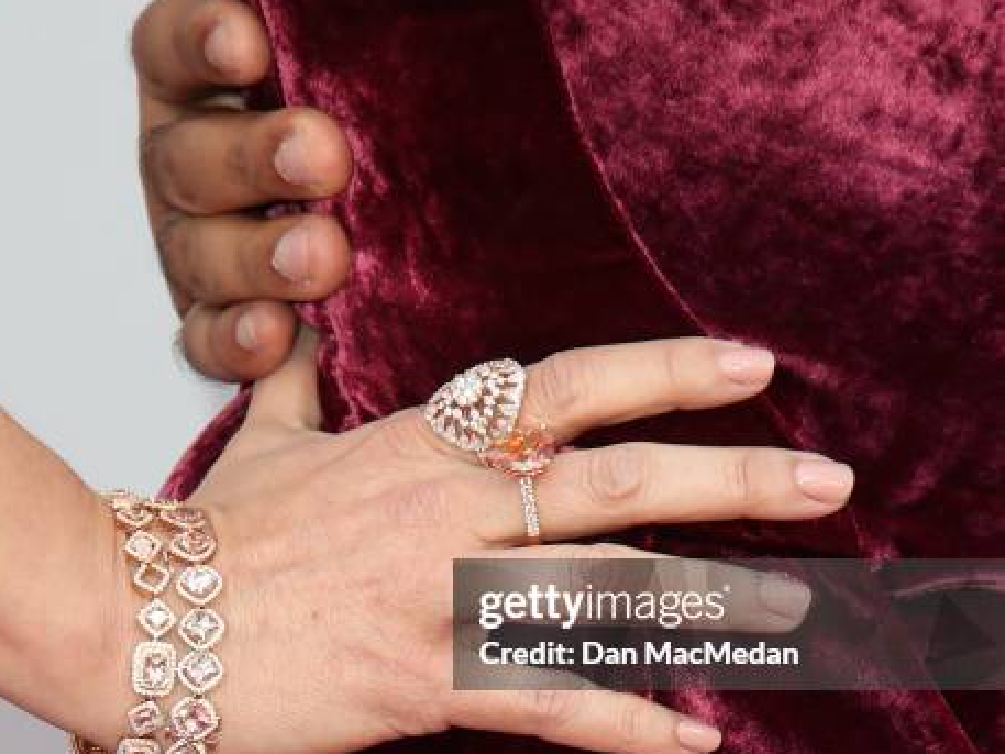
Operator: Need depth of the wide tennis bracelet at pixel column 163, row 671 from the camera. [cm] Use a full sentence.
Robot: Looking through the camera, the wide tennis bracelet at pixel column 163, row 671 is about 59.9cm away.
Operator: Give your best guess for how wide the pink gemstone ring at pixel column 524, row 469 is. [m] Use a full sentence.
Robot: The width of the pink gemstone ring at pixel column 524, row 469 is 0.020m.
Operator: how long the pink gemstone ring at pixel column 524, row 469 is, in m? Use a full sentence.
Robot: Measured end to end, the pink gemstone ring at pixel column 524, row 469 is approximately 0.028m.
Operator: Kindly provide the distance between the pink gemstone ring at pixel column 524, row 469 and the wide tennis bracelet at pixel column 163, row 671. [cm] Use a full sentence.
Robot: The pink gemstone ring at pixel column 524, row 469 and the wide tennis bracelet at pixel column 163, row 671 sit about 9.8cm from each other.
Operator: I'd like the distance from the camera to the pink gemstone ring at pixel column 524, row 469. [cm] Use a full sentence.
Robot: Measured from the camera, the pink gemstone ring at pixel column 524, row 469 is 59.6cm away.
